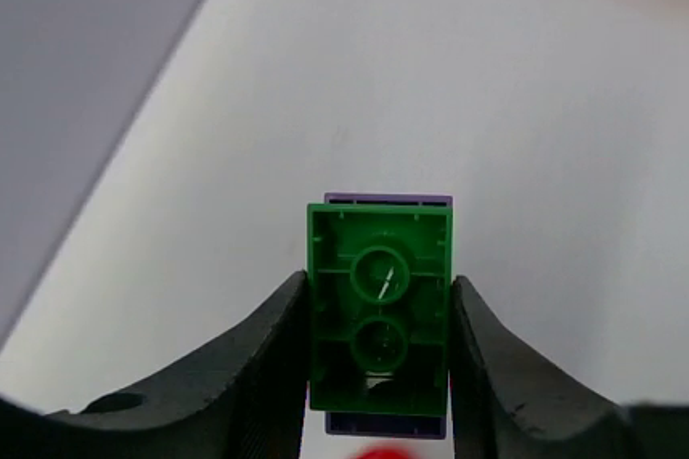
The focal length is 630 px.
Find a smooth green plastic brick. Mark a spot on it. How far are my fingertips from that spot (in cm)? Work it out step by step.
Where the fingertips would meet: at (380, 287), depth ~ 14.9 cm
Smooth green plastic brick: at (378, 257), depth ~ 13.8 cm
Ahead = object depth - fingertip depth = 13.8 - 14.9 = -1.1 cm
Right of the fingertips ~ 0.0 cm
Down from the fingertips ~ -0.8 cm
Total distance = sqrt(ahead**2 + right**2 + down**2) = sqrt((-1.1)**2 + 0.0**2 + (-0.8)**2) = 1.4 cm
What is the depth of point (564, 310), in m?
0.377
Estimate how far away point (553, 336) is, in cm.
37.2
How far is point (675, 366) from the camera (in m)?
0.363
